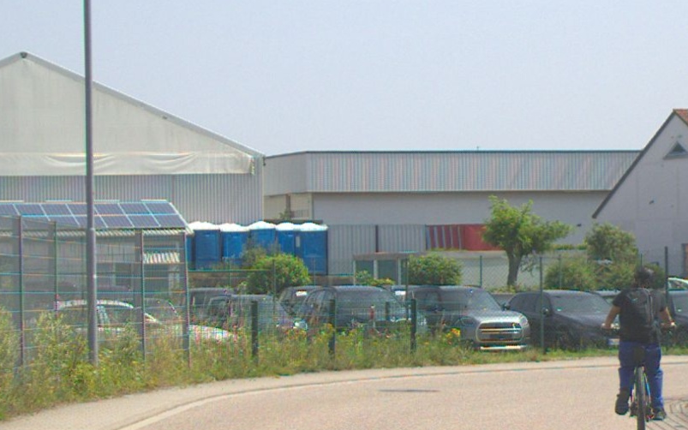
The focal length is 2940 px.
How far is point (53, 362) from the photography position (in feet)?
105

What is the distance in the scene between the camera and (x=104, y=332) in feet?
115

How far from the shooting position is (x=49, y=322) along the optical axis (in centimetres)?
3209

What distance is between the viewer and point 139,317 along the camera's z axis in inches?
1494

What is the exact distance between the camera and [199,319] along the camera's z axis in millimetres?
41026

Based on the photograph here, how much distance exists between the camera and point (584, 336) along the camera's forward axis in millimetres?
54698

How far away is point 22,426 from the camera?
27.4 metres

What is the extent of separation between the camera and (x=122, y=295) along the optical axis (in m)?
36.3

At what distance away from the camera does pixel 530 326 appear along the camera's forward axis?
53367mm
